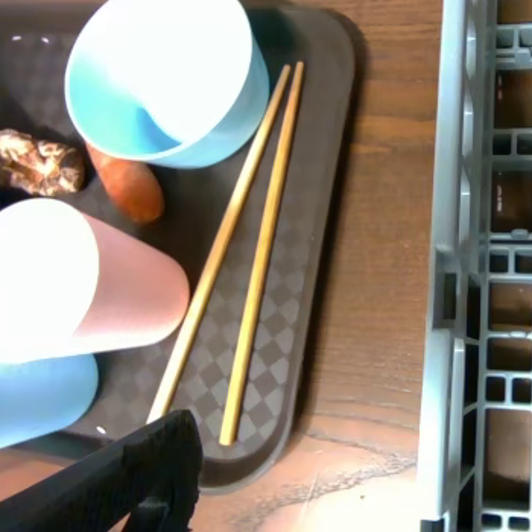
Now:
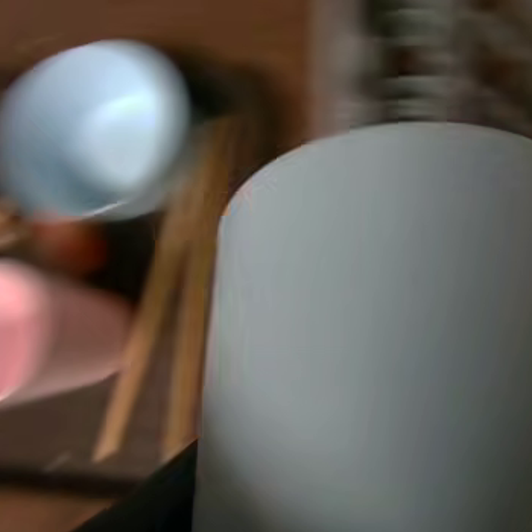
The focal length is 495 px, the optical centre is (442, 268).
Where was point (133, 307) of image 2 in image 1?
[189, 266]
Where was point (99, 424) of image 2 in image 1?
[145, 393]
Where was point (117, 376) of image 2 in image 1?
[168, 340]
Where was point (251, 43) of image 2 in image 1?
out of view
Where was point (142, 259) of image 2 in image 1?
[201, 213]
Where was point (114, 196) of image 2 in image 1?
[175, 145]
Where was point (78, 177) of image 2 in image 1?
[138, 121]
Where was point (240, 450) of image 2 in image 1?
on the gripper
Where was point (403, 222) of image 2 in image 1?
out of view
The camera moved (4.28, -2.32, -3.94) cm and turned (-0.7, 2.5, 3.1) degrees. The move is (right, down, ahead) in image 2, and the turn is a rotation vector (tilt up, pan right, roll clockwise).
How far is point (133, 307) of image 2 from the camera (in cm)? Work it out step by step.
In image 1: (189, 266)
Lens distortion: small
With the camera's turn undone = (189, 266) rotated by (0.7, -2.5, -3.1) degrees = (161, 274)
Disparity in y = 274 - 307 = -33 px
Pixels from centre = 274 - 268 = 6 px
Depth = (focal length · move down - pixels from centre · move ahead) / disparity = (495 · (-2.32) - 6 · (-3.94)) / (-33) = (-1148.4 - (-23.64)) / (-33) = -1124.76 / (-33) = 34.1 cm
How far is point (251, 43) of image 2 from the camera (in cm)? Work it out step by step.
In image 1: out of view, so can't triangulate
Depth ≈ 36.6 cm
